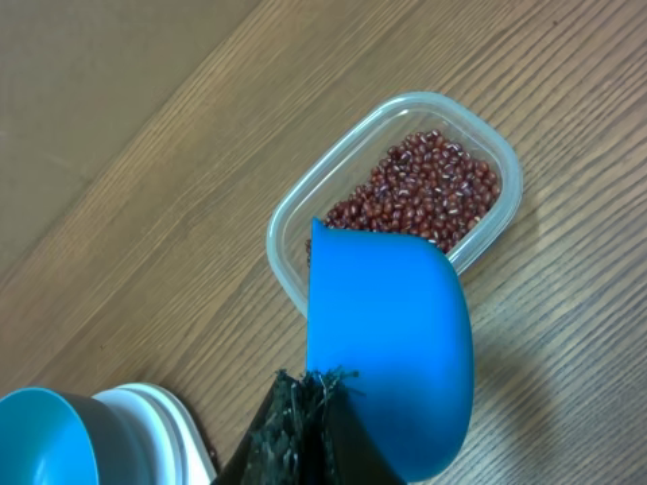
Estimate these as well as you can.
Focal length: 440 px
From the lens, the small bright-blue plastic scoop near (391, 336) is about 10.6 centimeters away.
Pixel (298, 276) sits 29.1 centimeters from the camera.
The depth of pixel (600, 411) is 25.4 centimeters.
